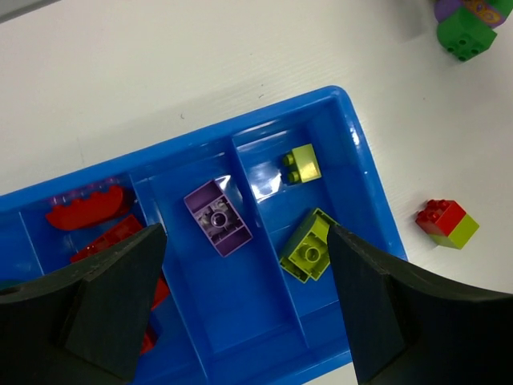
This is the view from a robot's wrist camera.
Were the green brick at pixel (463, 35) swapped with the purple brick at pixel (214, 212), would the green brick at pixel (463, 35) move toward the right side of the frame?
No.

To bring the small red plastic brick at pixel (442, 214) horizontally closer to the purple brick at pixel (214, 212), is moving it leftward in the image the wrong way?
No.

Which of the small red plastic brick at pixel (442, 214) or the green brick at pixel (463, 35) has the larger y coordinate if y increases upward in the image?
The green brick.

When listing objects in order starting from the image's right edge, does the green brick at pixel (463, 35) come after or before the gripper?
Before.

